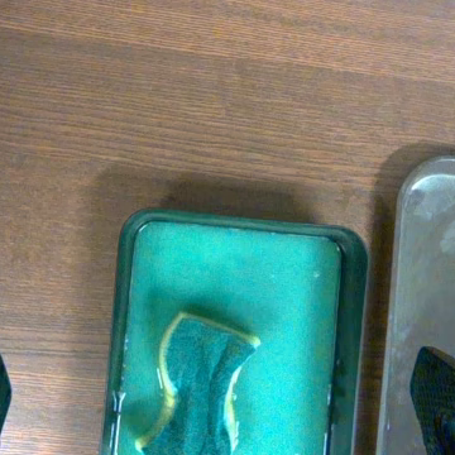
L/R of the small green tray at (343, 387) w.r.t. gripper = Right
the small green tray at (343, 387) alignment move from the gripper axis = 4.1 in to the right, then 7.3 in down
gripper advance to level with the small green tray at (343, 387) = 6.6 in
